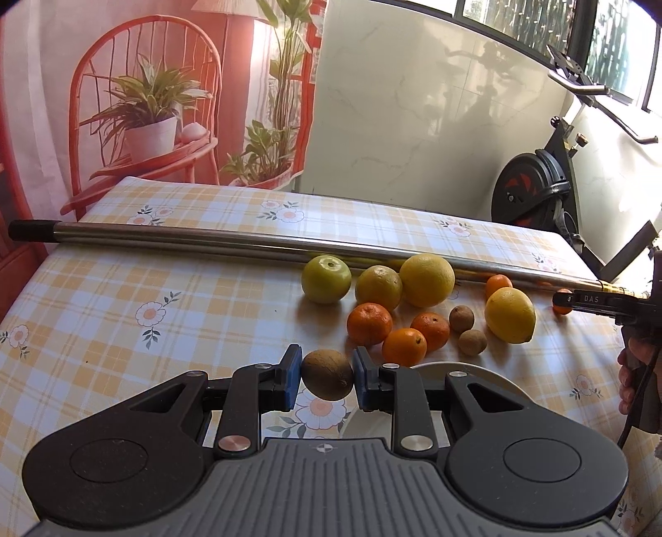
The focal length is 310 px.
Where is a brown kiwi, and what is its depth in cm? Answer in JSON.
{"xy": [327, 374], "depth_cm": 13.3}
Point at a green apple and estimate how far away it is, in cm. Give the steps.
Pixel: (325, 276)
Edges: (301, 279), (351, 279)
Apparent size = 351 - 301 = 50 px
Physical size ≈ 4.7 cm
Distance = focal length · physical size / apparent size = 310 · 4.7 / 50 = 29.1 cm
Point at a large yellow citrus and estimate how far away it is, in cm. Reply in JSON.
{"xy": [509, 308], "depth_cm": 27.3}
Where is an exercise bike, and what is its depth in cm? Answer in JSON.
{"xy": [534, 194], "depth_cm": 101.2}
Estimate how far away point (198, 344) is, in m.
0.246
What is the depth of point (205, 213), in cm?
39.7
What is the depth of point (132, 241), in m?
0.313
